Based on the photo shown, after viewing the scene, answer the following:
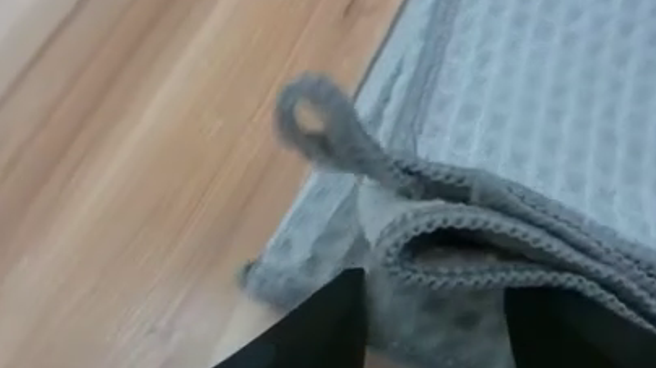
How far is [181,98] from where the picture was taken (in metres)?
0.14

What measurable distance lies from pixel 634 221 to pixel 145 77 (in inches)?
5.02

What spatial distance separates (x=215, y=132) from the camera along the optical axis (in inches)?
5.36

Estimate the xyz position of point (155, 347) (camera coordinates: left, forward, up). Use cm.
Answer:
(3.7, 11.6, -3.5)

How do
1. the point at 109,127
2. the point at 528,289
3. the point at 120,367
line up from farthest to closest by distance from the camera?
the point at 109,127
the point at 120,367
the point at 528,289

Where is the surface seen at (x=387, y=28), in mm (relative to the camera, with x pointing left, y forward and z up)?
(-17, 151, 45)

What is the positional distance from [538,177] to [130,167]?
9.9cm

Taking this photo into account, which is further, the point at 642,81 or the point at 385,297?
the point at 642,81

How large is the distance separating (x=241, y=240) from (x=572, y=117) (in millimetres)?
91

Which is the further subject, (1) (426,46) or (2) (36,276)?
(1) (426,46)

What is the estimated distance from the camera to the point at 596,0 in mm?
148

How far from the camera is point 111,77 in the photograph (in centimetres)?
14.1

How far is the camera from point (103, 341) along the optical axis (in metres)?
0.12

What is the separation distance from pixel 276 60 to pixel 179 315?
7.0cm

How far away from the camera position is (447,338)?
113mm

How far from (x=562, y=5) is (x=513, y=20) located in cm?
1.6

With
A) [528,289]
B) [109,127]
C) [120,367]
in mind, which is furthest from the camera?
[109,127]

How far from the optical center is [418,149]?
0.13 meters

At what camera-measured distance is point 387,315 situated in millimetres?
115

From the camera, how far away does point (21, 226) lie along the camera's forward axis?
0.412 feet

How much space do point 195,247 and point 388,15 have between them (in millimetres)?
84

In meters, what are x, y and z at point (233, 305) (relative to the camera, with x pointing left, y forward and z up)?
(0.021, 0.120, -0.027)
